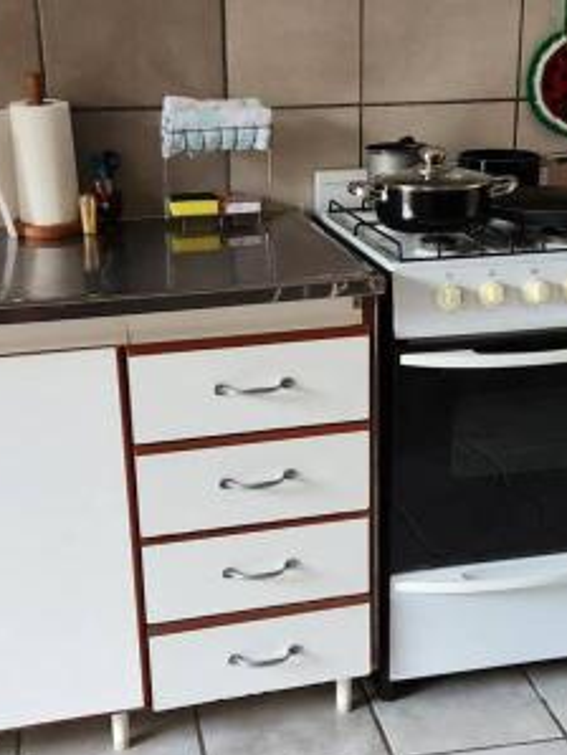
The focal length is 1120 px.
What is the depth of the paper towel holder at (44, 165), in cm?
210.2
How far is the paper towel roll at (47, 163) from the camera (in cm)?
206.6
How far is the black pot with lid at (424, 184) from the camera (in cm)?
195.2
